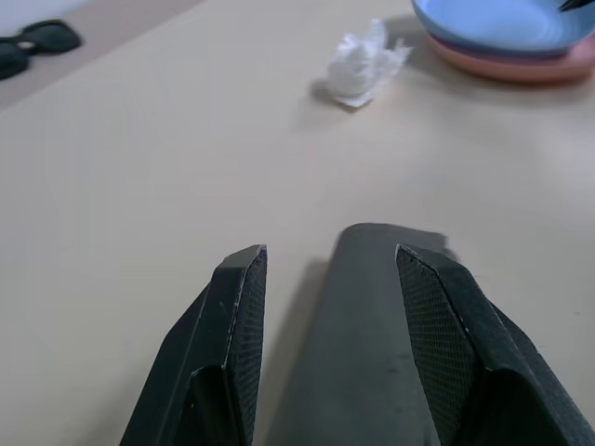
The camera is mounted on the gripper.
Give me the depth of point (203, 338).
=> Somewhere near 6.4 centimeters.
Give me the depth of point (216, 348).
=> Somewhere near 6.2 centimeters.
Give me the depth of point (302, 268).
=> Somewhere near 19.5 centimeters.
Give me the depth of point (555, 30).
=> Somewhere near 37.2 centimeters.
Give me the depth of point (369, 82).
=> Somewhere near 30.9 centimeters.
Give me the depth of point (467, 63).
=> Somewhere near 33.6 centimeters.
